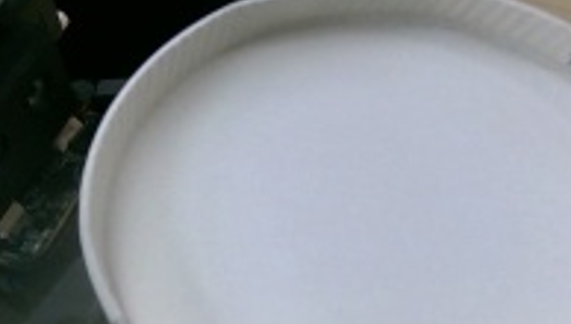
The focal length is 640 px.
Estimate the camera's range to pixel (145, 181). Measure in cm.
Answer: Around 7 cm
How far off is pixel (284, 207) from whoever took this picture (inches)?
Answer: Around 3 in
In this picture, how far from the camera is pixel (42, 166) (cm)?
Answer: Around 17 cm
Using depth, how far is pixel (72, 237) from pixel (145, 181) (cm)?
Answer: Around 10 cm
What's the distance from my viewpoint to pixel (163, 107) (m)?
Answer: Around 0.08 m
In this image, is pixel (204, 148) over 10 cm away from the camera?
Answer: No
